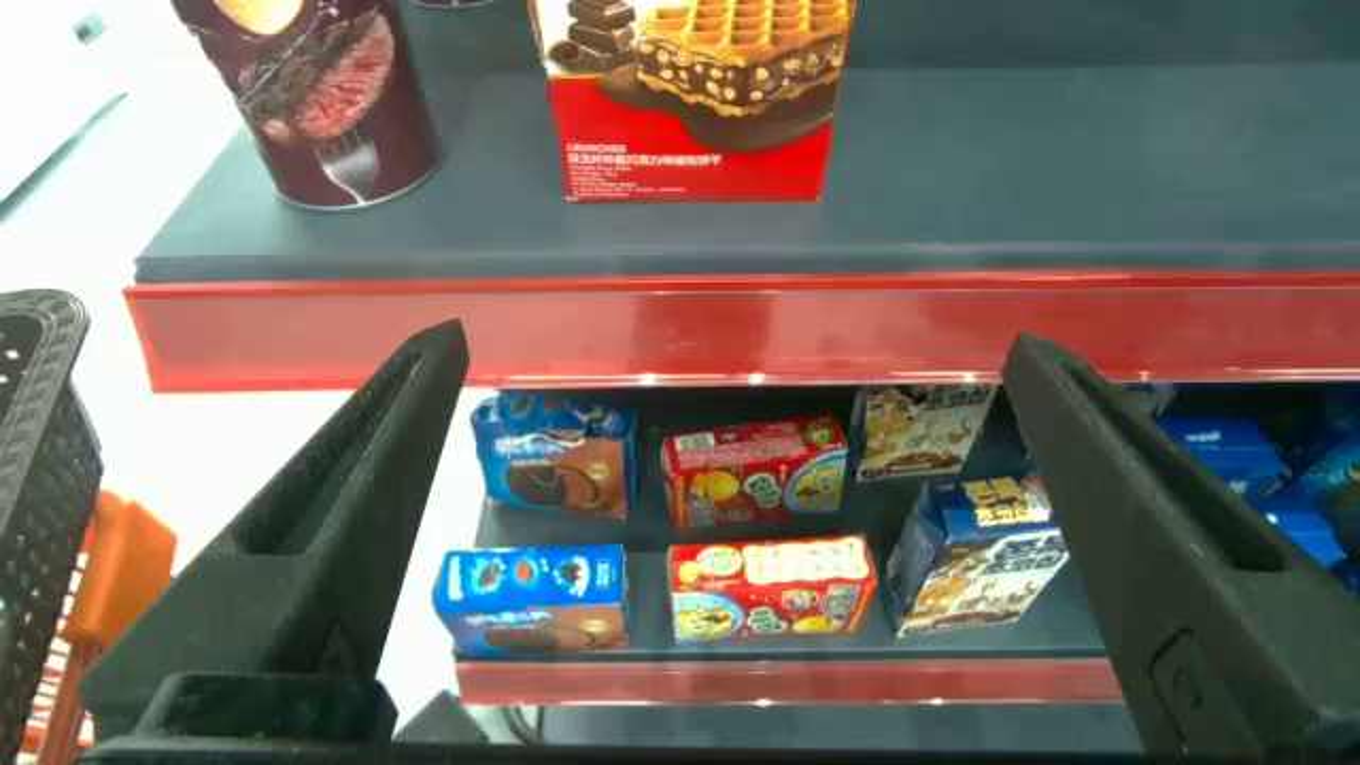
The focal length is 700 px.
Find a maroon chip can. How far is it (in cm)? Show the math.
Pixel: (309, 56)
Endpoints: (241, 111), (410, 61)
Span in the image = sqrt((410 - 241)^2 + (111 - 61)^2) = 176 px
True span: about 5.9 cm
Distance = focal length * true span / span in the image = 700 * 5.9 / 176 = 23.5 cm
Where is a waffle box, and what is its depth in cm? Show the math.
Pixel: (691, 81)
Endpoints: (551, 100), (836, 100)
Span in the image = 836 - 551 = 285 px
True span: about 9.6 cm
Distance = focal length * true span / span in the image = 700 * 9.6 / 285 = 23.6 cm
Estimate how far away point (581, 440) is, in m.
0.542
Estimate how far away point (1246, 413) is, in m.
0.544
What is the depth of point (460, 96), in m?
0.310
